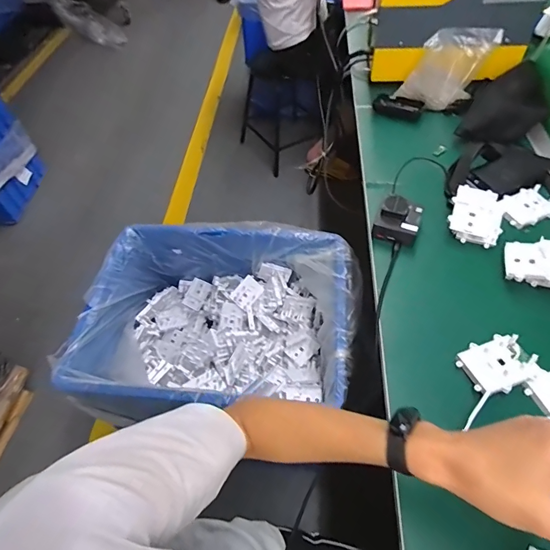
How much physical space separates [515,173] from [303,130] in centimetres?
148.5

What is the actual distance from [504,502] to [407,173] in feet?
1.847

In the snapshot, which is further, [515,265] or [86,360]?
[86,360]

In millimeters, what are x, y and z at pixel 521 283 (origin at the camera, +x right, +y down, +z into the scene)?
(370, 12, 568)

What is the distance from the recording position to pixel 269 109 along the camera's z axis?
1797mm

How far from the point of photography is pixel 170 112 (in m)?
2.325

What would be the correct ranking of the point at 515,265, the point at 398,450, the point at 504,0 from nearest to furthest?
the point at 398,450 → the point at 515,265 → the point at 504,0

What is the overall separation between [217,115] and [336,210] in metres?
0.919

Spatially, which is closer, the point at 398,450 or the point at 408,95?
the point at 398,450

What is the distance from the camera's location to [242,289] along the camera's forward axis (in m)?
0.953

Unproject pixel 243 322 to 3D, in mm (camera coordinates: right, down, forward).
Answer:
(-78, 119, 944)

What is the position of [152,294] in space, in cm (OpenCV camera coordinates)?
(-31.8, 5.1, 98.0)

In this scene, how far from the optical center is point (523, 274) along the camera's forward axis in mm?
554

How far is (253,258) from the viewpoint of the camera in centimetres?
93.8

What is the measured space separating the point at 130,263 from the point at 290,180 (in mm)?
1056

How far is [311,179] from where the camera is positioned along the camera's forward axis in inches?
56.48

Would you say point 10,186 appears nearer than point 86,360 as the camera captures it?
No

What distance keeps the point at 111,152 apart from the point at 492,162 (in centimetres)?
206.5

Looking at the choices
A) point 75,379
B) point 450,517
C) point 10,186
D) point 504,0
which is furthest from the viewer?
point 10,186

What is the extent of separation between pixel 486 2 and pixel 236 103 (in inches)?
60.59

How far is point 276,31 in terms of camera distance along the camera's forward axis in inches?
55.25

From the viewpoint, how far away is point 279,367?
35.61 inches

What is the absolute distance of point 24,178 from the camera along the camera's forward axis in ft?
5.501
